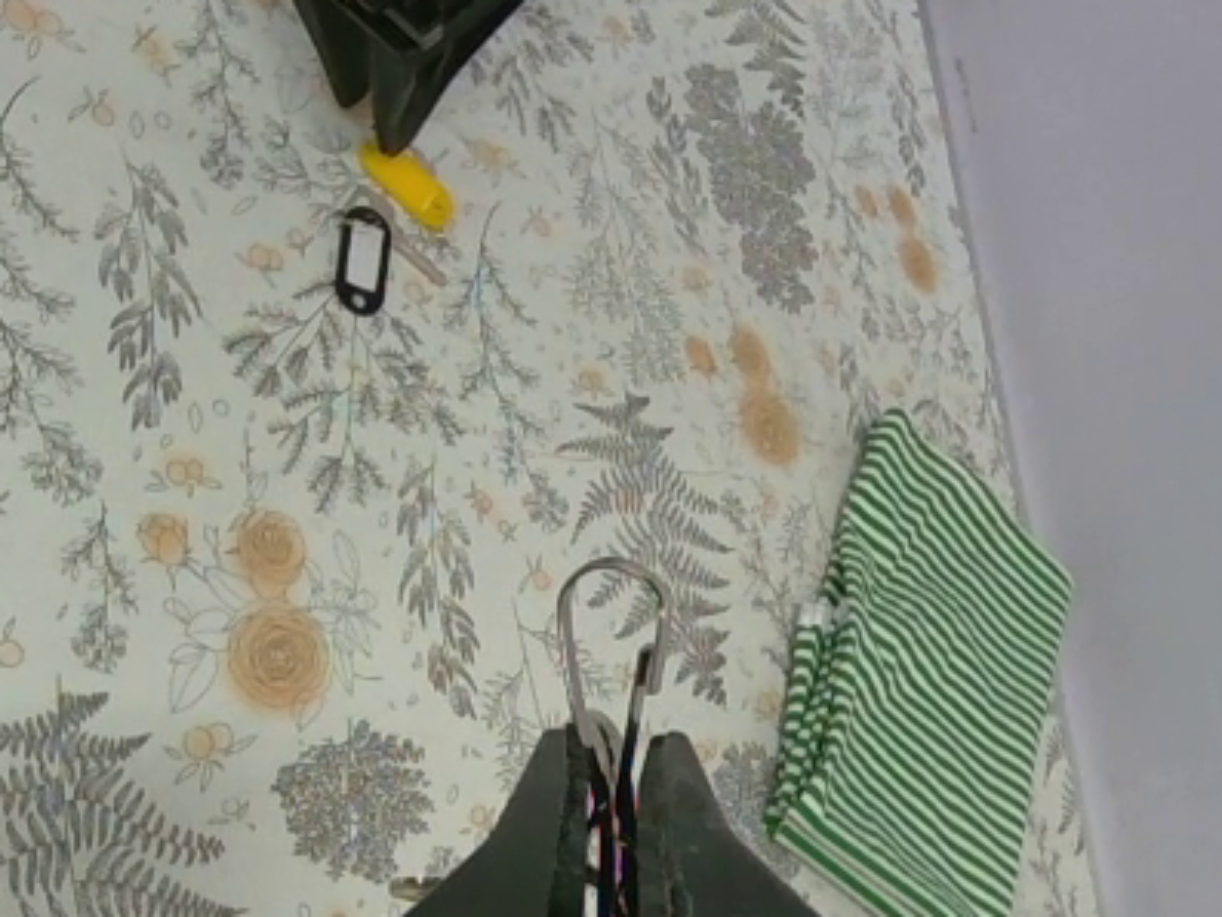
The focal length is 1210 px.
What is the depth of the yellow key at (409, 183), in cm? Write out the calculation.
True size: about 4.5 cm
Edges: (375, 148), (451, 225)
Apparent size = sqrt((451 - 375)^2 + (225 - 148)^2) = 108 px
Distance from the camera = focal length * true size / apparent size = 1210 * 4.5 / 108 = 50.4 cm
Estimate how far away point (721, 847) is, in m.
0.10
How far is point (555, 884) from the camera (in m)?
0.10
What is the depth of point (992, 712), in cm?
69.1
